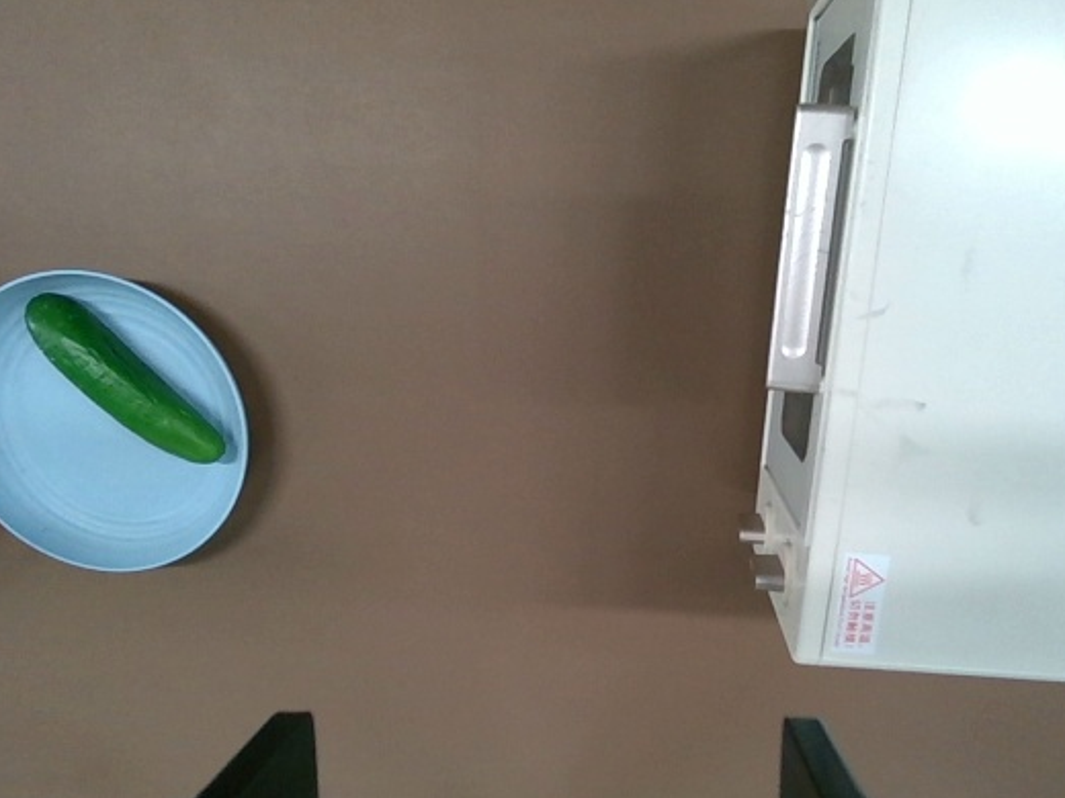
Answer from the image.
With the camera unmoved, the horizontal direction the plate seen at x=93, y=496 must move in to be centred is right.
Sliding the cucumber over to the plate seen at x=93, y=496 would move it in the image in this vertical direction: down.
Answer: to be horizontally centred in the photo, the cucumber moves right.
